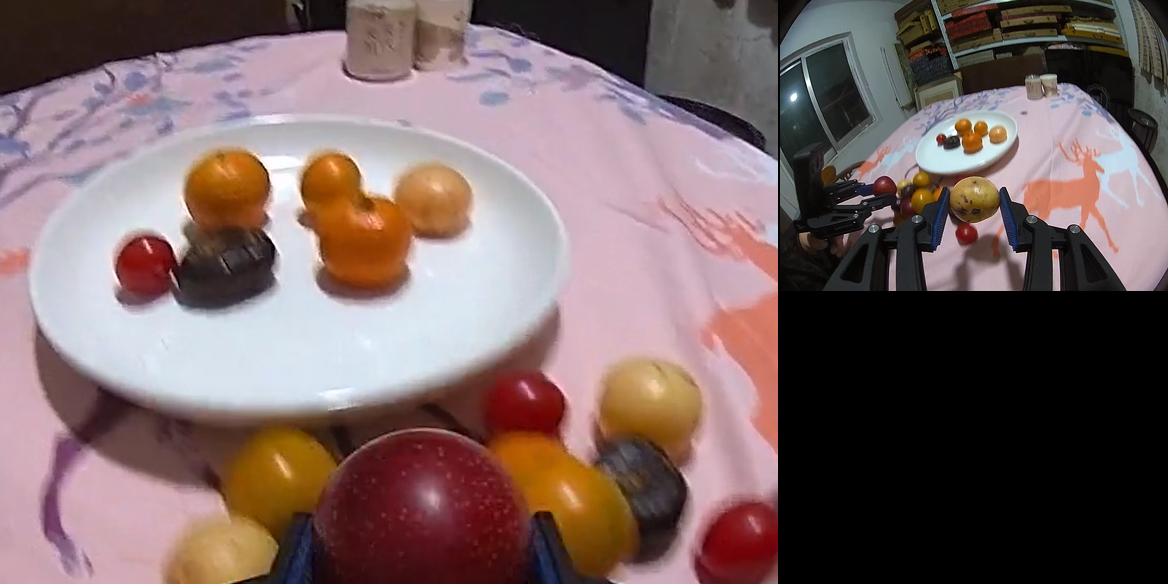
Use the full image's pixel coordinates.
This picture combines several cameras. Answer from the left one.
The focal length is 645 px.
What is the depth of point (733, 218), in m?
0.40
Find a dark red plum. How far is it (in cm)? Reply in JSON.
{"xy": [425, 537], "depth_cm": 9.6}
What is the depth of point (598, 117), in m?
0.50
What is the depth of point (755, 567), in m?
0.18
